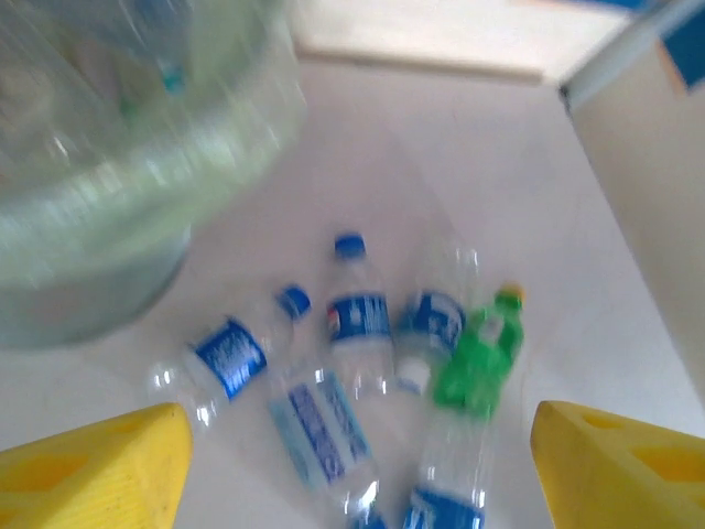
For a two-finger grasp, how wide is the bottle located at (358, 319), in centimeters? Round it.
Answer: 5cm wide.
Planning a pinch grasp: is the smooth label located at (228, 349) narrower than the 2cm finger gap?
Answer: no
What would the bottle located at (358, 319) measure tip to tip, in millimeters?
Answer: Roughly 152mm at its longest.
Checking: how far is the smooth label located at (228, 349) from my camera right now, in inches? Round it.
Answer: 13in from the camera.
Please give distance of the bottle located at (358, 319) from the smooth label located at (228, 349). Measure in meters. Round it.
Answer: Best guess: 0.11m.
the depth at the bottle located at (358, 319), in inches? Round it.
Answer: I'd estimate 15in.
